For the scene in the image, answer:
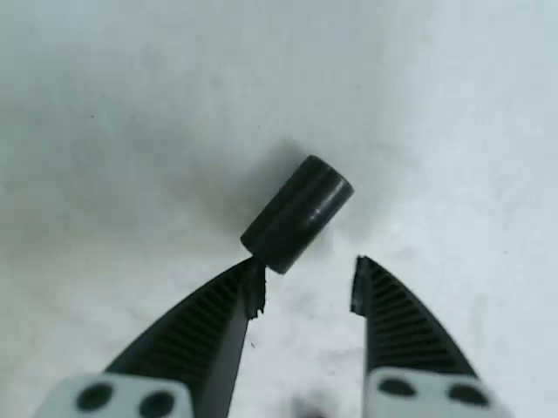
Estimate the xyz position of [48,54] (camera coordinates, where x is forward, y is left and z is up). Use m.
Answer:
(0.106, 0.065, 0.042)

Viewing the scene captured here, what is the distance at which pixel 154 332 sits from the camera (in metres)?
0.094

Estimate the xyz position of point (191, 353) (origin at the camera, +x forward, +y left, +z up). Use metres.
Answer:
(0.089, 0.022, -0.032)

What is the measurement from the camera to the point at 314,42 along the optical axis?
0.371 ft

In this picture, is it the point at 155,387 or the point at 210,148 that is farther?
the point at 210,148

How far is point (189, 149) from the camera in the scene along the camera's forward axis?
0.117 metres

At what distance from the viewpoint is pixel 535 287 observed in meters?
0.144

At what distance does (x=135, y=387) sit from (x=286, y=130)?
0.078 metres

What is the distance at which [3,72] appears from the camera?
0.348 feet

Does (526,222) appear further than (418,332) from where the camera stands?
Yes

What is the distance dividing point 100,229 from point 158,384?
0.062m

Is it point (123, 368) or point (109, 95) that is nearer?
point (123, 368)

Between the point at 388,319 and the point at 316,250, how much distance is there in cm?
3.9

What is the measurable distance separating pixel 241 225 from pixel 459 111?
77 mm

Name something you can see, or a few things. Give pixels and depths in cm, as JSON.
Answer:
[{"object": "black sleeve", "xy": [296, 213], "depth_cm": 11.2}]

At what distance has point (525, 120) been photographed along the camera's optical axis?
0.127m

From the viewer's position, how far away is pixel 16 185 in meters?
0.115

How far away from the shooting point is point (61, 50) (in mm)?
106
